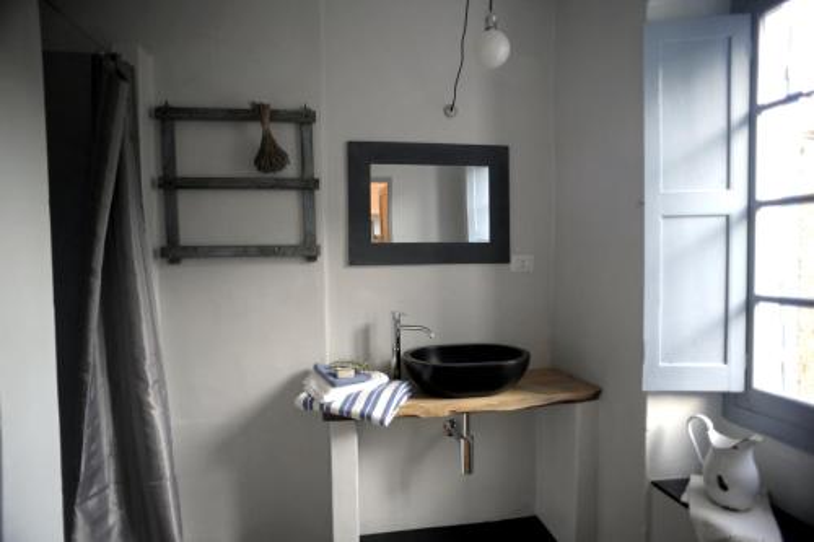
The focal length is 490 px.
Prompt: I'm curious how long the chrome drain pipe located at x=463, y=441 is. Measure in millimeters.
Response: close to 206 mm

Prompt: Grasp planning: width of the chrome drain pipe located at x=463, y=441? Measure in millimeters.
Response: Close to 100 mm.

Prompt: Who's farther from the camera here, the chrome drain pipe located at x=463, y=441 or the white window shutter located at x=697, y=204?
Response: The chrome drain pipe, by depth.

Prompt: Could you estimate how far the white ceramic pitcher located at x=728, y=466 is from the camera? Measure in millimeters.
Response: 1335 mm from the camera.

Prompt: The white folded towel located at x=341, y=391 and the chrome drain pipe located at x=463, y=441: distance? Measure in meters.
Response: About 0.501 m apart.

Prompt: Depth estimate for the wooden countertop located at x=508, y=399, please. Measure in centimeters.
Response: That's 164.7 cm.

